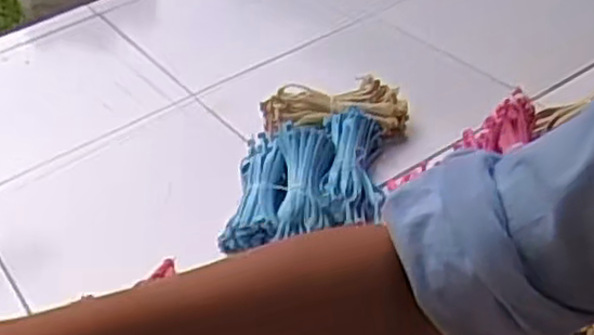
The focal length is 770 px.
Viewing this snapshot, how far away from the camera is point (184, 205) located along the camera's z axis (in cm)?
132.9

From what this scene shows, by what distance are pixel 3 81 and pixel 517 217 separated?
4.159 ft

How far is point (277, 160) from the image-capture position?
1038 mm

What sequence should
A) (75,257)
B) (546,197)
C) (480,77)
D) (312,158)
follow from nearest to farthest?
(546,197)
(312,158)
(75,257)
(480,77)

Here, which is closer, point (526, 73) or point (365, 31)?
point (365, 31)

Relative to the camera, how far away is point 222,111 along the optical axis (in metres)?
1.26

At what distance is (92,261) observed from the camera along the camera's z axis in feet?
4.30

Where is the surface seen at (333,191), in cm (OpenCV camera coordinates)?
(4.7, 3.1, 98.2)

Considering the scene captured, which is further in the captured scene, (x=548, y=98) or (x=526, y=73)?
(x=526, y=73)

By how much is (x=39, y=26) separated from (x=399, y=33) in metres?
0.67

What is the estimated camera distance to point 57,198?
1.20 metres

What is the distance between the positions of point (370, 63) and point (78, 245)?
2.013ft

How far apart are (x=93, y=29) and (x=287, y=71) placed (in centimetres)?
40.9

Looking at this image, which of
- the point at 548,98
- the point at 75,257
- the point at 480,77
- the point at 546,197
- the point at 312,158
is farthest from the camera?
the point at 480,77

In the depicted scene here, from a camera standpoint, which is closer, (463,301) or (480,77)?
(463,301)

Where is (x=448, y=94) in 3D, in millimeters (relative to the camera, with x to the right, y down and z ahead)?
(298, -143, 1507)

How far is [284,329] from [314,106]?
0.86 metres

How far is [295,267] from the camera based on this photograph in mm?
308

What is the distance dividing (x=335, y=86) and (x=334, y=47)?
3.14 inches

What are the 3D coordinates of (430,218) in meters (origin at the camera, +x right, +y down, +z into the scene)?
(0.056, 0.021, 0.319)

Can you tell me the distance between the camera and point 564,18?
4.786ft

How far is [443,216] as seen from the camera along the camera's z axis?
0.32 m

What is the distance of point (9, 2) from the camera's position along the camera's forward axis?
215.0 centimetres
